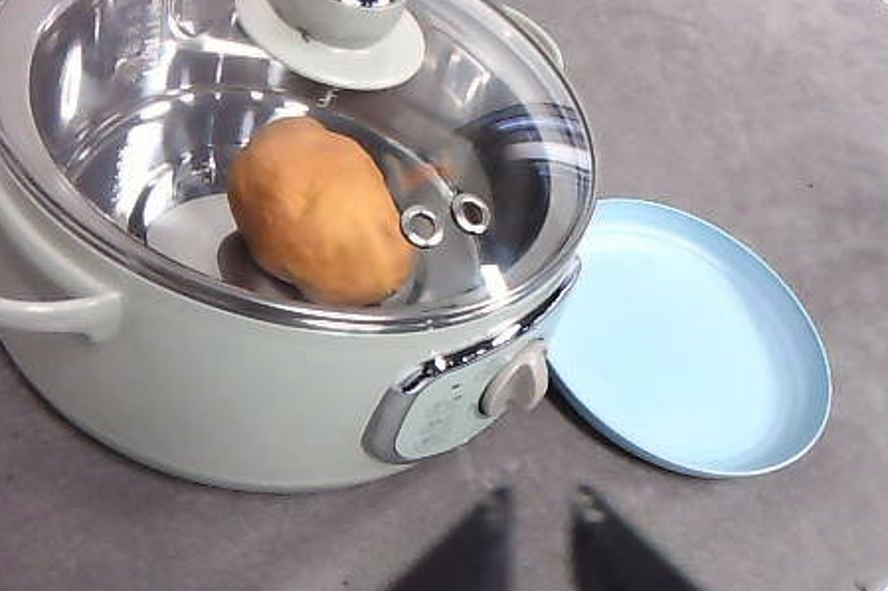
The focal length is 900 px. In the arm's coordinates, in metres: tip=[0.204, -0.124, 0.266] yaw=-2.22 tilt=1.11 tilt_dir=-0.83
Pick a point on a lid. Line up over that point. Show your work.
Lid: pixel (135, 38)
Going straight down, the gripper lands: below the picture
Error right in the picture ~ -0.132 m
Error up in the picture ~ 0.275 m
Picture right, in the arm's axes = (cos(yaw), sin(yaw)) = (cos(-2.22), sin(-2.22)) = (-0.605, -0.797)
Picture up, in the arm's axes = (-sin(yaw), cos(yaw)) = (0.797, -0.605)
Move = error right * picture right + error up * picture up = -0.132 * (-0.605, -0.797) + 0.275 * (0.797, -0.605) = (0.299, -0.061) m
Target = tip + move = (0.204, -0.124) + (0.299, -0.061) = (0.503, -0.185) m
Distance to move = sqrt(0.299**2 + (-0.061)**2) = 0.305 m
Already lined up (within 0.02 m)? 0.305 >= 0.02, so no
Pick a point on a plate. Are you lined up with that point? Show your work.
Plate: pixel (687, 344)
Going straight down, the gripper lands: below the picture
Error right in the picture ~ 0.180 m
Error up in the picture ~ 0.287 m
Picture right, in the arm's axes = (cos(yaw), sin(yaw)) = (cos(-2.22), sin(-2.22)) = (-0.605, -0.797)
Picture up, in the arm's axes = (-sin(yaw), cos(yaw)) = (0.797, -0.605)
Move = error right * picture right + error up * picture up = 0.180 * (-0.605, -0.797) + 0.287 * (0.797, -0.605) = (0.120, -0.317) m
Target = tip + move = (0.204, -0.124) + (0.120, -0.317) = (0.324, -0.441) m
Distance to move = sqrt(0.120**2 + (-0.317)**2) = 0.339 m
Lined up (within 0.02 m)? 0.339 >= 0.02, so no
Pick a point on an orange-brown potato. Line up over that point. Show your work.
Orange-brown potato: pixel (315, 214)
Going straight down, the gripper lands: below the picture
Error right in the picture ~ -0.045 m
Error up in the picture ~ 0.210 m
Picture right, in the arm's axes = (cos(yaw), sin(yaw)) = (cos(-2.22), sin(-2.22)) = (-0.605, -0.797)
Picture up, in the arm's axes = (-sin(yaw), cos(yaw)) = (0.797, -0.605)
Move = error right * picture right + error up * picture up = -0.045 * (-0.605, -0.797) + 0.210 * (0.797, -0.605) = (0.195, -0.091) m
Target = tip + move = (0.204, -0.124) + (0.195, -0.091) = (0.399, -0.215) m
Distance to move = sqrt(0.195**2 + (-0.091)**2) = 0.215 m
Already lined up (within 0.02 m)? 0.215 >= 0.02, so no
